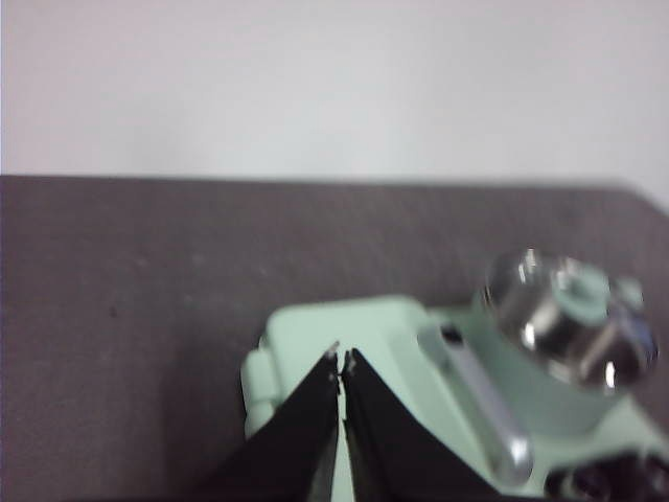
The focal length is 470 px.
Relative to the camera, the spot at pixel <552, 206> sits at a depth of 86.0 cm.
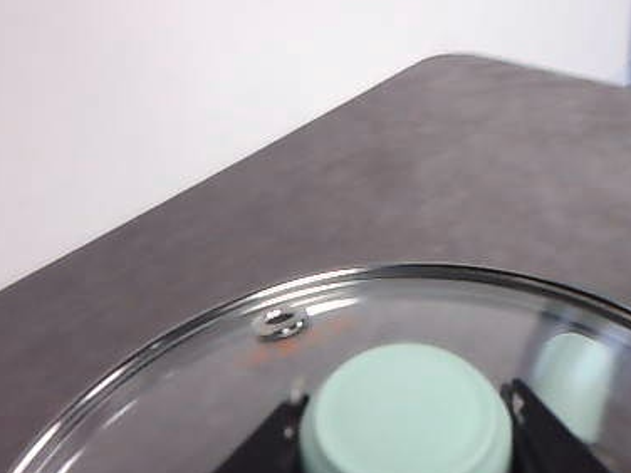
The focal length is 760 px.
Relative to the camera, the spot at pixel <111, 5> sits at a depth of 58.7 cm.
